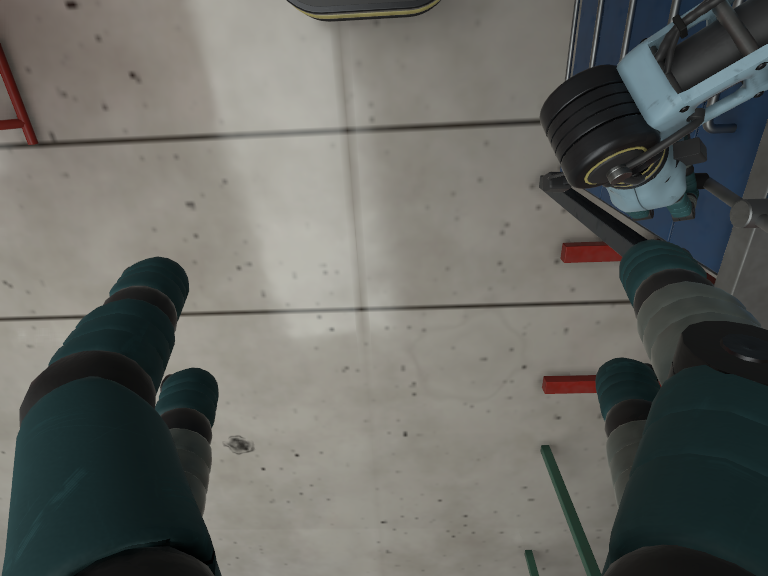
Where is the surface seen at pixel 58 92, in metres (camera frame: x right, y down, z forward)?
(-0.976, -0.586, 1.316)

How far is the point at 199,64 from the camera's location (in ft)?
4.176

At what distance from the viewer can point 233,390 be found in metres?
1.809

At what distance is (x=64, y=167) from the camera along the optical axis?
141.7 centimetres

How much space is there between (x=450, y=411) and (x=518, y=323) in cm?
48.5

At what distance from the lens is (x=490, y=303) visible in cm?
159.7

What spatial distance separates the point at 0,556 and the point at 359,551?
6.370 ft

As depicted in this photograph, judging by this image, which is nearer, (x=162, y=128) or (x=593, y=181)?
(x=593, y=181)

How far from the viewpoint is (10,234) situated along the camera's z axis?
1.526 meters

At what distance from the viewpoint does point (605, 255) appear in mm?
1460

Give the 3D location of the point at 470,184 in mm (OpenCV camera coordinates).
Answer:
(277, -332, 1407)

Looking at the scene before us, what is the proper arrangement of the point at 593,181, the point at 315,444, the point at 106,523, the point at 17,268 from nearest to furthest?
the point at 106,523 → the point at 593,181 → the point at 17,268 → the point at 315,444

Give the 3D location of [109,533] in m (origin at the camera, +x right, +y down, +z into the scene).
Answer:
(-0.027, 0.024, 0.044)

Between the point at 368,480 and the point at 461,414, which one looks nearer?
the point at 461,414

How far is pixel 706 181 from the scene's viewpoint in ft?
1.572

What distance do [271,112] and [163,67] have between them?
32.6 cm

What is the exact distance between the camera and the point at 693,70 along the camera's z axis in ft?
0.922

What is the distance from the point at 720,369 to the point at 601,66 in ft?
1.045

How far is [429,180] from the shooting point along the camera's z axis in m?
1.404

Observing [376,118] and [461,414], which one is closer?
[376,118]

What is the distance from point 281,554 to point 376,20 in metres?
2.440

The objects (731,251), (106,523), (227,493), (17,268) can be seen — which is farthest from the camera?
(227,493)

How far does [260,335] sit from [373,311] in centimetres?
45.0
